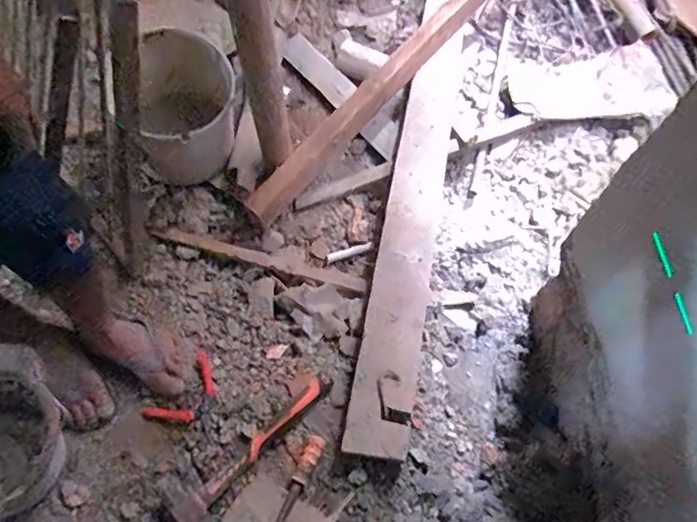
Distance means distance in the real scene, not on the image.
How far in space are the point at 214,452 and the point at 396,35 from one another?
4.083ft

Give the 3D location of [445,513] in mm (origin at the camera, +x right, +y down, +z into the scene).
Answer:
(172, 447, 934)

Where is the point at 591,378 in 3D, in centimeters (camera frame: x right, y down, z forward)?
(42.1, 20.4, 91.8)

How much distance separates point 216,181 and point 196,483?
65.3 cm

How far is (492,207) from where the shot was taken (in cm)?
126.5

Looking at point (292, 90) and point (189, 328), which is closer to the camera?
point (189, 328)

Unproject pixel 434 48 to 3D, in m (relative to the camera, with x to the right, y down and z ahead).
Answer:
(0.210, -0.521, 1.295)

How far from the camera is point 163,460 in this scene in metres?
0.968

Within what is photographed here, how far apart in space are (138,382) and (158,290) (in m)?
0.204

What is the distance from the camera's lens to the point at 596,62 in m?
1.345

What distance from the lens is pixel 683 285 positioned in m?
0.723

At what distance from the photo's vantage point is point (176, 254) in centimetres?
116.6

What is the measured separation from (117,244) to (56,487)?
0.462m

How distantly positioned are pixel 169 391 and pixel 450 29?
104.1 centimetres

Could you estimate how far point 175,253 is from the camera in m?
1.167

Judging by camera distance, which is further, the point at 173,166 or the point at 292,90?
the point at 292,90

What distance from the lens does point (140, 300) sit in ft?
3.592

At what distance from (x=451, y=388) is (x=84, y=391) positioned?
0.701 metres

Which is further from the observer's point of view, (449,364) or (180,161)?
(180,161)

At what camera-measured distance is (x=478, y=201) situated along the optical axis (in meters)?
1.284

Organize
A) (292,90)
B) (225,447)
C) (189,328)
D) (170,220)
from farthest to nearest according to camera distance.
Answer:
1. (292,90)
2. (170,220)
3. (189,328)
4. (225,447)

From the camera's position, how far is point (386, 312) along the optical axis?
3.352ft

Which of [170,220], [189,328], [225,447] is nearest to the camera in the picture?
[225,447]
